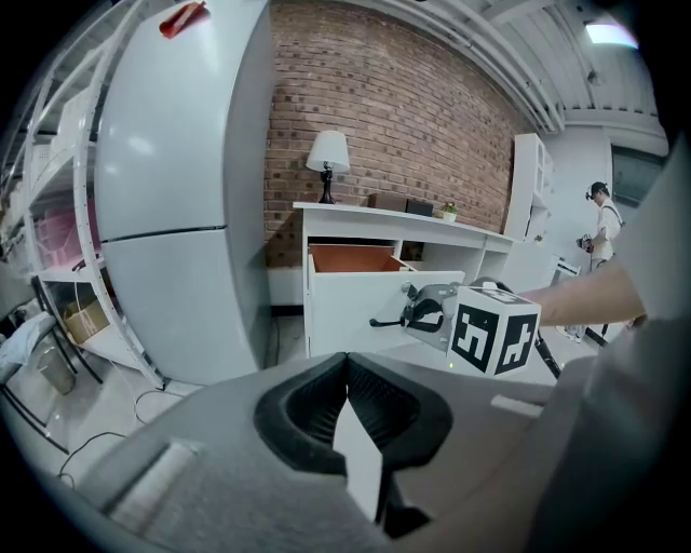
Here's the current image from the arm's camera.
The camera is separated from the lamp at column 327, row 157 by 0.64 metres.
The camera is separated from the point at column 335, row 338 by 0.28 metres.
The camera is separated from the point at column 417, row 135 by 0.87 metres.
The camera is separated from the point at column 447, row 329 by 0.19 metres.
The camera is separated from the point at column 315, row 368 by 0.08 metres.
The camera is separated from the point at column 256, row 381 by 0.07 metres.
